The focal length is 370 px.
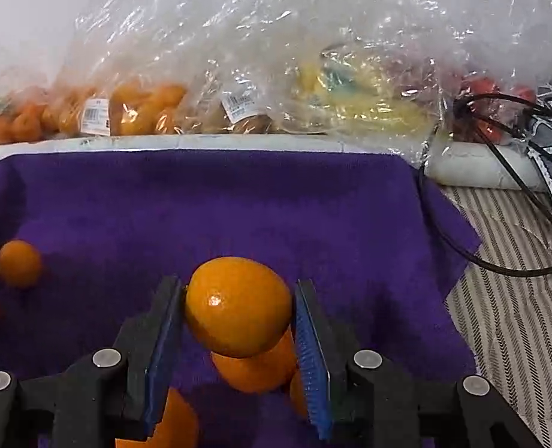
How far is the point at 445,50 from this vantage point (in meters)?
0.225

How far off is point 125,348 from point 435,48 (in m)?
0.266

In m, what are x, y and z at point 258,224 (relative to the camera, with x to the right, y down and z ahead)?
(-0.011, 0.001, 0.237)

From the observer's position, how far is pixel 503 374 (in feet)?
0.501

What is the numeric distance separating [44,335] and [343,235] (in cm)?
19.1

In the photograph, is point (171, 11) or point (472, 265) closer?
point (472, 265)

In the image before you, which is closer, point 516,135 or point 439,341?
point 439,341

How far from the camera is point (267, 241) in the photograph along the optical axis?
8.90 inches

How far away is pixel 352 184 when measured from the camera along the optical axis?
0.758 feet

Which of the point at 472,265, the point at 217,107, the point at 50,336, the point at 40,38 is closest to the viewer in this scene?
the point at 50,336

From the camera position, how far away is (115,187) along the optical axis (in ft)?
0.858

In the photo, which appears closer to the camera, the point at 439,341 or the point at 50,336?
the point at 439,341

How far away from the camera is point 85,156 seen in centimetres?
26.2

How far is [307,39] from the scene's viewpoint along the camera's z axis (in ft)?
0.929

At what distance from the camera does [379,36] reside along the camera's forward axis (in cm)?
25.9

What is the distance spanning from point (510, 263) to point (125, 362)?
224mm

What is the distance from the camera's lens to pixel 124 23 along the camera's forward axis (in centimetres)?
30.9

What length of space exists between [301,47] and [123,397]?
0.953 ft

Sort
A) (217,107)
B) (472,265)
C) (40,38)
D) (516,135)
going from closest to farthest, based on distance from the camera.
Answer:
(472,265) < (516,135) < (217,107) < (40,38)

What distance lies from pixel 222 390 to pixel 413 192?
0.148 m

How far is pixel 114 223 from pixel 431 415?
23.7 centimetres

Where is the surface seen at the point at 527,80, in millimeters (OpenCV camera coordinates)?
(241, -127, 269)

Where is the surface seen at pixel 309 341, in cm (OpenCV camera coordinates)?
(0.9, 3.2, 9.6)
